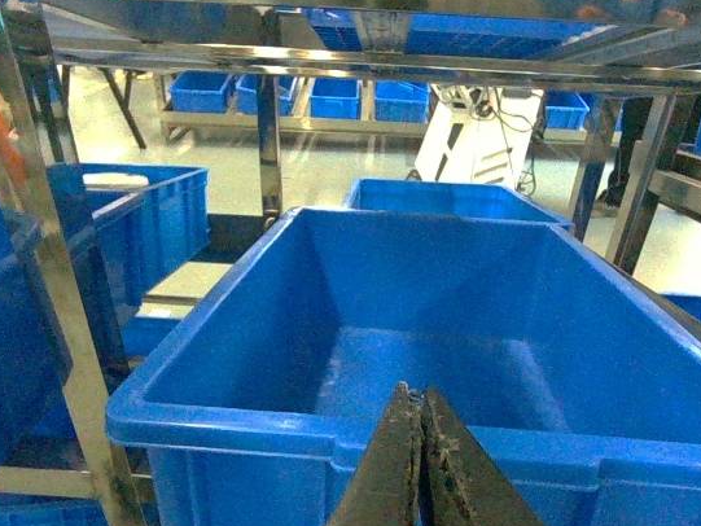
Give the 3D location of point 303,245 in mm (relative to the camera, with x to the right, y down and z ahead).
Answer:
(-60, -23, 685)

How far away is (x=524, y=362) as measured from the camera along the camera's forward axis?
0.67 meters

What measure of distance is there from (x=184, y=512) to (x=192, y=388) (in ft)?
0.25

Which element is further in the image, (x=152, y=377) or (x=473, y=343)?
(x=473, y=343)

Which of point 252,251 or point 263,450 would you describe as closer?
point 263,450

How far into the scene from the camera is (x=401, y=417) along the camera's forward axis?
86mm

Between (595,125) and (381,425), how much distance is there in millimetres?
1089

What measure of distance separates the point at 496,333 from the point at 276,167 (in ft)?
1.91

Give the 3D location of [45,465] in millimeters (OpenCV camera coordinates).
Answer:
(-273, 182, 461)

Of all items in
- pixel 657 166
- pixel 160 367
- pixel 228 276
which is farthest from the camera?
pixel 657 166

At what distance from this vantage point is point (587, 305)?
520 mm

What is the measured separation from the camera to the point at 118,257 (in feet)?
2.36

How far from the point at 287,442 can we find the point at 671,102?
98.5 cm

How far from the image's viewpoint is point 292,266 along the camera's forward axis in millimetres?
619

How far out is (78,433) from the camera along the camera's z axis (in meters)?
0.44

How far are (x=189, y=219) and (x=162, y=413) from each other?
2.702 feet

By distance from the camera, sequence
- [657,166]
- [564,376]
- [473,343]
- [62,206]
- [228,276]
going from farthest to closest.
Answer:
[657,166] → [473,343] → [564,376] → [228,276] → [62,206]

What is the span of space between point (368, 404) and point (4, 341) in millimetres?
356

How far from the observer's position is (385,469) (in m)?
0.07

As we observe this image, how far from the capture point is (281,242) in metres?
0.57

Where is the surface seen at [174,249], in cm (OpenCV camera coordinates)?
(-32.1, -2.4, 95.3)

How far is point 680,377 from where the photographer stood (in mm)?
337

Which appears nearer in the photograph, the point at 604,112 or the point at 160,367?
the point at 160,367
